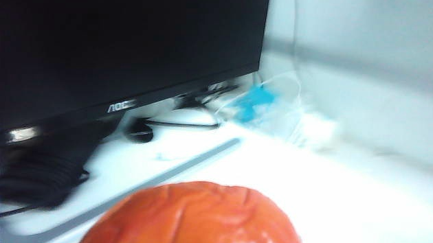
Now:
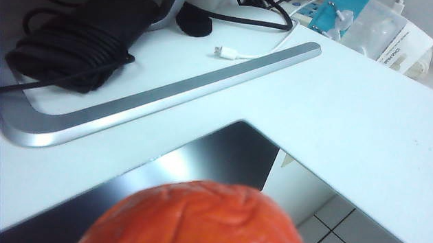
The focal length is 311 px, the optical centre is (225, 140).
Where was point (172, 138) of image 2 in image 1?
hidden
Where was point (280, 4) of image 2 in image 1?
[209, 102]
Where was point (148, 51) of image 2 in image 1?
[101, 163]
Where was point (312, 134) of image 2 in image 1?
hidden
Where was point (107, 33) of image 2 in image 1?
[67, 158]
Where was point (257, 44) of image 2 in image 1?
[192, 143]
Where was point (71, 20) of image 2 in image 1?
[35, 151]
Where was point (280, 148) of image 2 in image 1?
hidden
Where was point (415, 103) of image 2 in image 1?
[315, 177]
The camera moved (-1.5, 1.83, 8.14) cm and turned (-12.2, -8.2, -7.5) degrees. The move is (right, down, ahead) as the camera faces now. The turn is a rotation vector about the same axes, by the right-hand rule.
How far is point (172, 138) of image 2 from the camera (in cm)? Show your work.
In image 1: hidden, so can't triangulate
Estimated depth ≈ 23.0 cm
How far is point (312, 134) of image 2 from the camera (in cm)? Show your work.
In image 1: hidden, so can't triangulate
Estimated depth ≈ 25.6 cm
